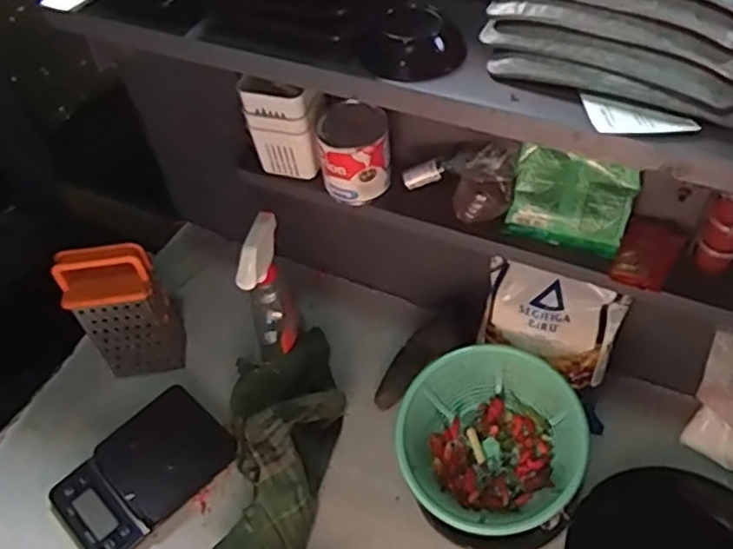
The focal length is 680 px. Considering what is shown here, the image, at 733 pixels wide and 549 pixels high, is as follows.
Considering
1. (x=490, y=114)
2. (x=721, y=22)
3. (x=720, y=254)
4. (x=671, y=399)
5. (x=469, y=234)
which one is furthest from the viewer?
(x=671, y=399)

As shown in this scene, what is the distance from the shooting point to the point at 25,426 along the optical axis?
88.6cm

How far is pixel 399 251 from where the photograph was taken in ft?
3.395

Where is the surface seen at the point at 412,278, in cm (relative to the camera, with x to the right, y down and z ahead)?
(7.2, 0.6, 106.0)

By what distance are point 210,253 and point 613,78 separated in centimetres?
76.5

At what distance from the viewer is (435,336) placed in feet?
2.858

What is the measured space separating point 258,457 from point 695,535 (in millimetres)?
463

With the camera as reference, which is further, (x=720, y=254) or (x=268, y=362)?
(x=268, y=362)

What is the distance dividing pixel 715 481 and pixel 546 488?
7.73 inches

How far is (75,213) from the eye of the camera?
128.8 centimetres

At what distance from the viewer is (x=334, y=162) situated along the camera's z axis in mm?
685

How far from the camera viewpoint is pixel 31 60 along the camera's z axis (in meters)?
1.728

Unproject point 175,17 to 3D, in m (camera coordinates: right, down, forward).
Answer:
(-0.135, -0.182, 0.486)

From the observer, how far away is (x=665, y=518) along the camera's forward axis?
716 mm

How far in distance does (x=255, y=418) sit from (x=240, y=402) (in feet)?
0.222

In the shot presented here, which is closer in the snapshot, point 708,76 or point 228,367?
point 708,76

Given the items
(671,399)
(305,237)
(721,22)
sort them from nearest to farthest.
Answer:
(721,22) → (671,399) → (305,237)

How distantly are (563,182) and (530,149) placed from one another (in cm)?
4.5

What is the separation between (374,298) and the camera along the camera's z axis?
0.969 m

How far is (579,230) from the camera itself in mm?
660

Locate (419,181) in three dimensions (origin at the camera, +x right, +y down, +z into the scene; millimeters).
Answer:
(55, -98, 718)

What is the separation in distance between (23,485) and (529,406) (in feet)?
2.046

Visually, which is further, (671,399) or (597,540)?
(671,399)
